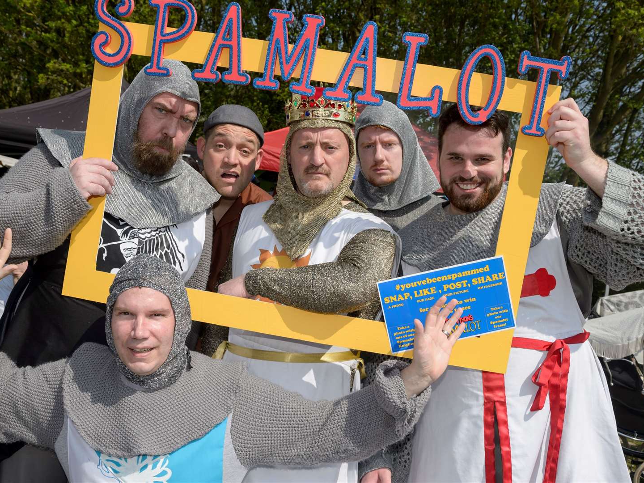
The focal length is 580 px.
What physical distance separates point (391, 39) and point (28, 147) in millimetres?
6104

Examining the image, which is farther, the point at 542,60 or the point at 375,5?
the point at 375,5

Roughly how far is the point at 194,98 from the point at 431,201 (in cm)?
115

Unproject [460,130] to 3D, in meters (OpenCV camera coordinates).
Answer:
(0.53, -0.43, 2.26)

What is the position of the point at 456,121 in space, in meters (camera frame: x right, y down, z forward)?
(0.52, -0.47, 2.28)

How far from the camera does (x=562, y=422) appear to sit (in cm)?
216

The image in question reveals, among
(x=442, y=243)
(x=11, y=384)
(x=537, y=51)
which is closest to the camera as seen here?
(x=11, y=384)

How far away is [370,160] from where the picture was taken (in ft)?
9.38

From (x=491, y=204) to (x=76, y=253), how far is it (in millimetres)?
1601

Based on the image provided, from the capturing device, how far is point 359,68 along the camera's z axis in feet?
6.76

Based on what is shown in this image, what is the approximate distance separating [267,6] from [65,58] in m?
4.01

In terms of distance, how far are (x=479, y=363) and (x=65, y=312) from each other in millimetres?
1592

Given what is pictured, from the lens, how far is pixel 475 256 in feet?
7.23

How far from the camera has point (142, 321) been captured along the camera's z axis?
1769 millimetres

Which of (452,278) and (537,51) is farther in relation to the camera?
(537,51)

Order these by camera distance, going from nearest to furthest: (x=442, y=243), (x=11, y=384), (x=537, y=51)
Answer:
(x=11, y=384) → (x=442, y=243) → (x=537, y=51)

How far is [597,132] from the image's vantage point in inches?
436

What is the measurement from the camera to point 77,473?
5.97 ft

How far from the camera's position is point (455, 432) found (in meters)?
2.20

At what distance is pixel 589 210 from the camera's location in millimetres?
2026

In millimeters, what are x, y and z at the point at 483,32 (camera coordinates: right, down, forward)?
(2848, -3689, 10349)

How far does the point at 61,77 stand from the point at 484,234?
10.2 metres
